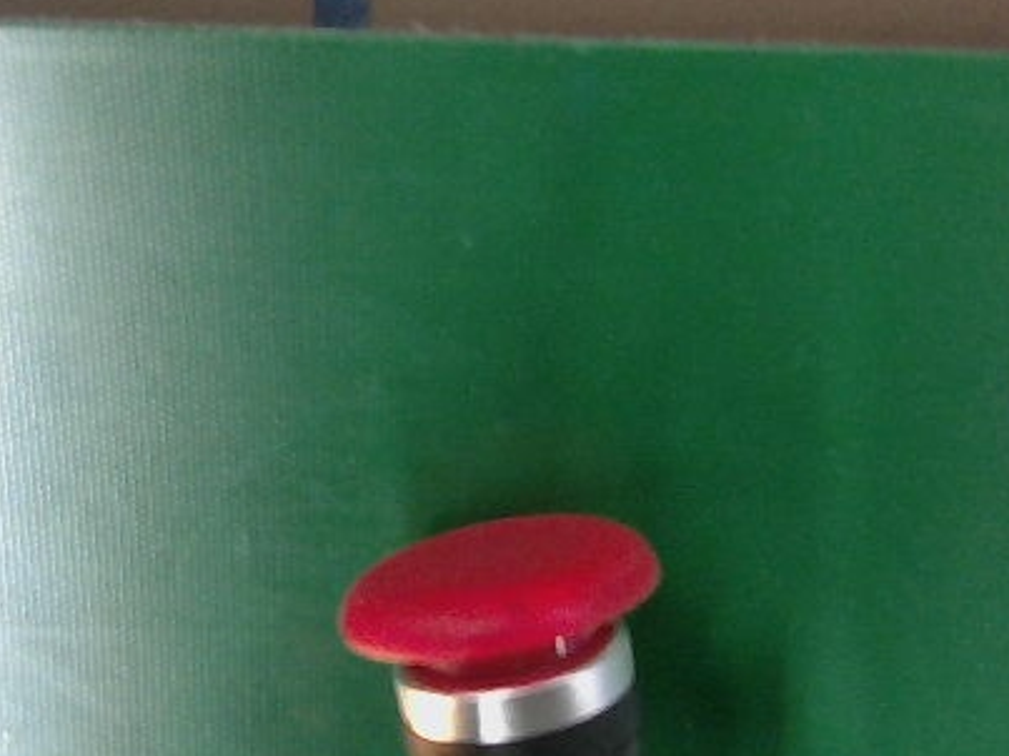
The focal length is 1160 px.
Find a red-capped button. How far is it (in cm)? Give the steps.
Position in the image: (486, 594)
Edge pixels: (345, 635), (655, 555)
Apparent size = sqrt((655 - 345)^2 + (635 - 555)^2) = 320 px
Actual size: about 3.9 cm
Distance = focal length * actual size / apparent size = 1160 * 3.9 / 320 = 14.1 cm
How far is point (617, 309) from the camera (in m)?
0.15
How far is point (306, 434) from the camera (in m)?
0.16
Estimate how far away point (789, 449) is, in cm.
15.9
